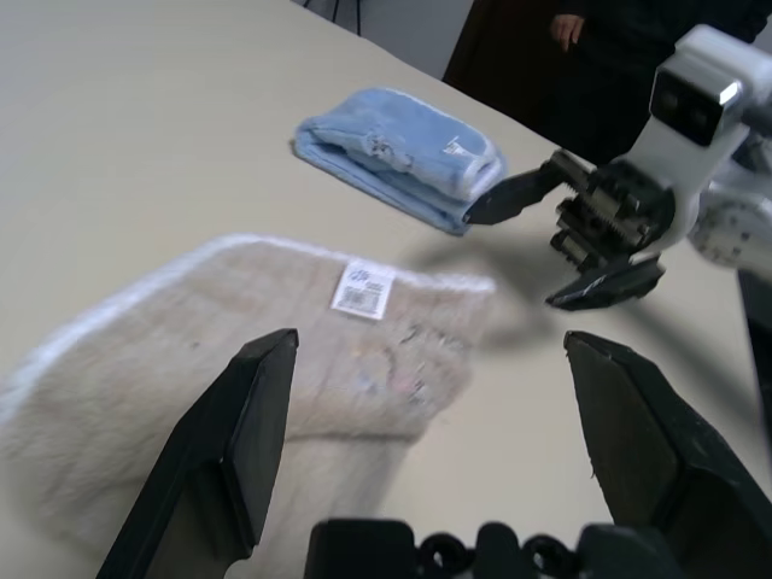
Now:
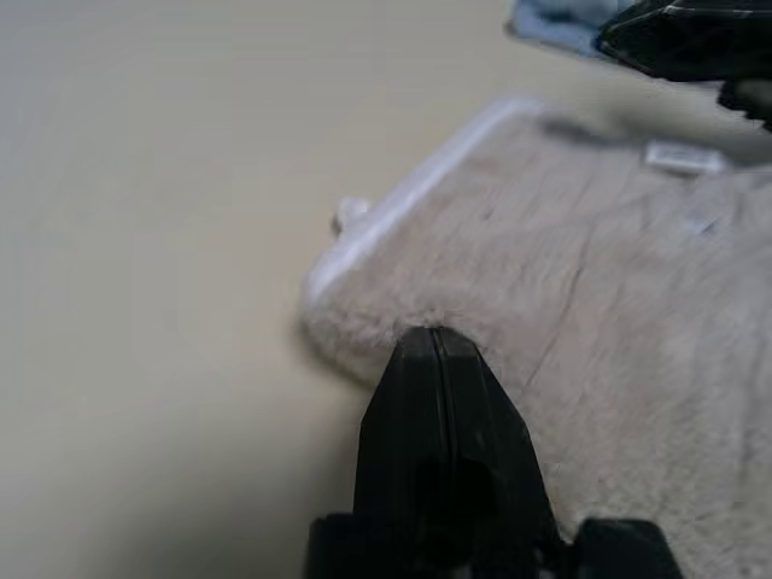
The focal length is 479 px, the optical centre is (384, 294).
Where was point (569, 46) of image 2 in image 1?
[335, 174]
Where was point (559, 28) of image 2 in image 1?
[329, 157]
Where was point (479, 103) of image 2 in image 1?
[232, 227]
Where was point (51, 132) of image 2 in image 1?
out of view
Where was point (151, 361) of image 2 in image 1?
out of view
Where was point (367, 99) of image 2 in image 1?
[123, 214]
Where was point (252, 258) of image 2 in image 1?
out of view
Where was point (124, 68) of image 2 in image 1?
out of view
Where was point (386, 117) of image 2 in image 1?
[137, 237]
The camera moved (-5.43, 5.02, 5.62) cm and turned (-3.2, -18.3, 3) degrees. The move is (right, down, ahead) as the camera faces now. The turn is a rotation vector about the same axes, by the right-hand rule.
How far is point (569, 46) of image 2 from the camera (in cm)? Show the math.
Same point in image 1: (335, 174)
Lens distortion: small
Without the rotation = (335, 174) rotated by (3.2, 18.3, -3) degrees = (483, 141)
Shift in y = 141 - 46 = 95 px
Pixels from centre = 141 - 294 = -153 px
Depth = (focal length * move down - pixels from centre * move ahead) / shift = (479 * 5.02 - (-153) * 5.62) / 95 = (2404.58 - (-859.86)) / 95 = 3264.44 / 95 = 34.4 cm
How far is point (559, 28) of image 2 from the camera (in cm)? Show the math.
Same point in image 1: (329, 157)
Lens distortion: small
Without the rotation = (329, 157) rotated by (3.2, 18.3, -3) degrees = (476, 125)
Shift in y = 125 - 28 = 97 px
Pixels from centre = 125 - 294 = -169 px
Depth = (focal length * move down - pixels from centre * move ahead) / shift = (479 * 5.02 - (-169) * 5.62) / 97 = (2404.58 - (-949.78)) / 97 = 3354.36 / 97 = 34.6 cm
